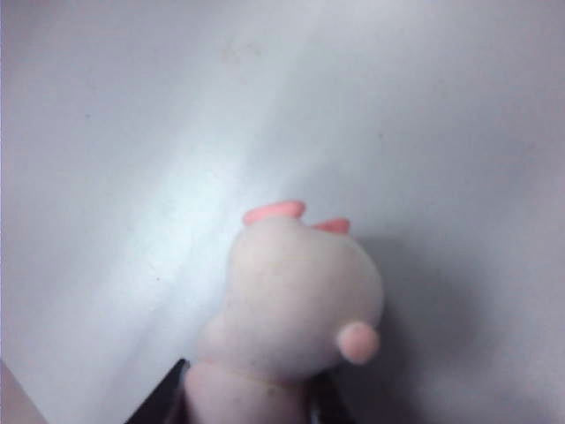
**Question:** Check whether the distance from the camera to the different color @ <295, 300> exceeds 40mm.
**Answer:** Yep

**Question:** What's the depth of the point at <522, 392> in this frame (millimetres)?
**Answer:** 85mm from the camera.

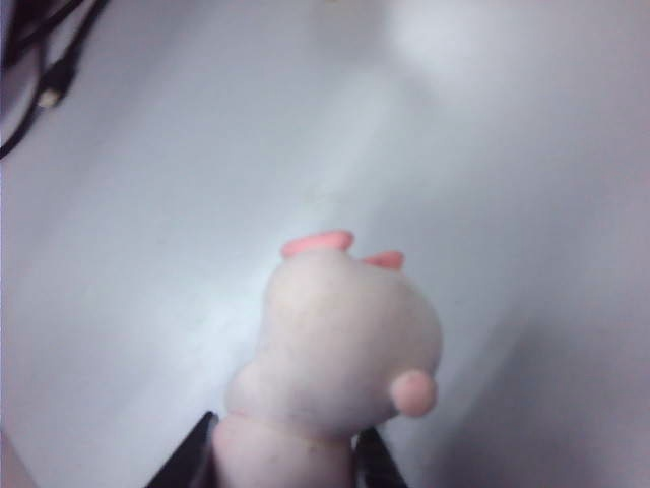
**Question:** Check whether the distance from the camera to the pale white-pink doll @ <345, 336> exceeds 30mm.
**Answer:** Yep

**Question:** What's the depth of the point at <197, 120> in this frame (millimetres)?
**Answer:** 201mm from the camera.

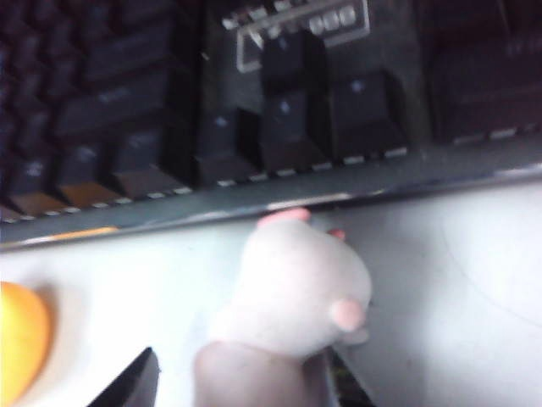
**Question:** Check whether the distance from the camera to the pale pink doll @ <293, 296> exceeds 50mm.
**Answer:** Yep

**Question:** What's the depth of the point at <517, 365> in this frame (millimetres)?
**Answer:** 95mm from the camera.

